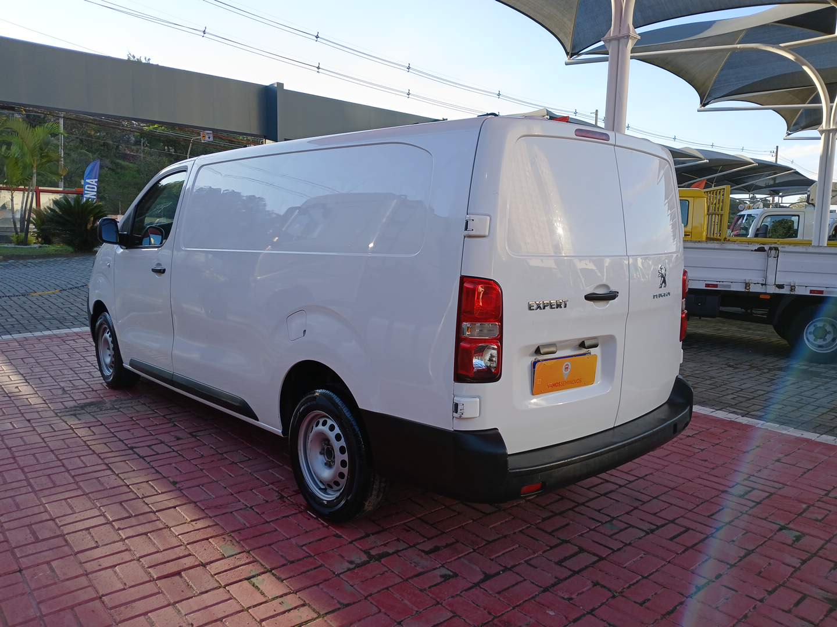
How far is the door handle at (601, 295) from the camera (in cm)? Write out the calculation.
Endpoints: (584, 298), (618, 294)
Physical size ≈ 14.7 cm
Size in the image = sqrt((618 - 584)^2 + (298 - 294)^2) = 34 px
Focal length ≈ 630 px
Distance from the camera = focal length * physical size / size in the image = 630 * 14.7 / 34 = 272.4 cm
